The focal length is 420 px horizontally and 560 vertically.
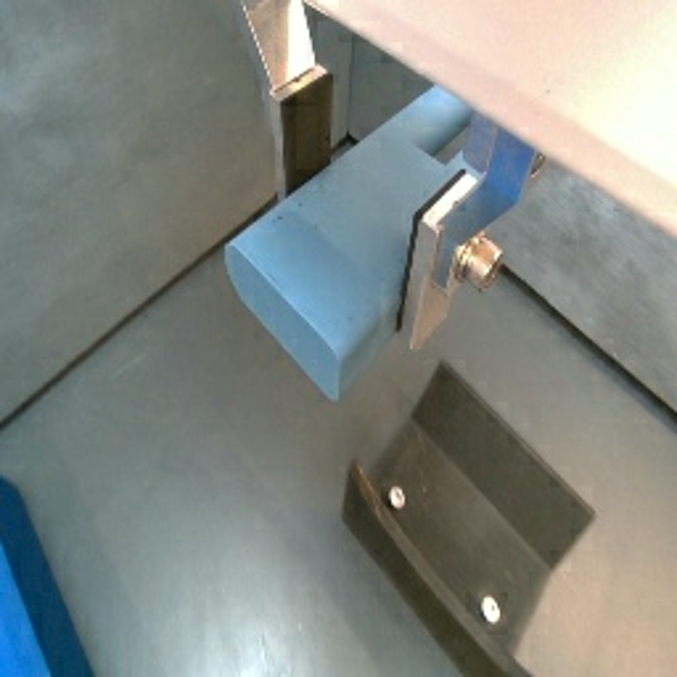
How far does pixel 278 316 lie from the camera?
0.441 feet

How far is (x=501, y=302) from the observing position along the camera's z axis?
36.8 centimetres

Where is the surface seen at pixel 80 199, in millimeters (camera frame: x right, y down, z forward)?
(-191, -81, 314)

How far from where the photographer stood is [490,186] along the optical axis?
109mm

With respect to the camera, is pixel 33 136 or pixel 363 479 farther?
pixel 33 136

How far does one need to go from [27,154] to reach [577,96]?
1.155ft

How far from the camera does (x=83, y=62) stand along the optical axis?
1.009ft

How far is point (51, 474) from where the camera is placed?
11.43 inches

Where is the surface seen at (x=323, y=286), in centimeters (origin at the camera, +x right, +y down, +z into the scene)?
(-0.2, -1.3, 13.1)

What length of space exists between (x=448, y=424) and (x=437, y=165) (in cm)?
17.0

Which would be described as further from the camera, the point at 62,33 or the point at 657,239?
the point at 657,239

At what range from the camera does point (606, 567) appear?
0.28 meters

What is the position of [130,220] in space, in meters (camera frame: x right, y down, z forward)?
(-0.162, -0.073, 0.334)

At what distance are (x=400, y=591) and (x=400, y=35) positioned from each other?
0.820ft

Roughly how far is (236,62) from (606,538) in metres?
0.41

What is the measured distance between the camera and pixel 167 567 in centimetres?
26.8

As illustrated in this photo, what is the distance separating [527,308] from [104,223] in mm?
359

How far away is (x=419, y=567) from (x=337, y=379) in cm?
13.6

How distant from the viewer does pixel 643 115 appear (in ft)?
0.19

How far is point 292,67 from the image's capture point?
140 millimetres

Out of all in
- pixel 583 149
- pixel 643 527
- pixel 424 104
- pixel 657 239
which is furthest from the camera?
pixel 657 239

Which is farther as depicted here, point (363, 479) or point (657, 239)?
point (657, 239)

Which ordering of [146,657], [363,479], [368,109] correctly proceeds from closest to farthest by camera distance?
[363,479] < [146,657] < [368,109]
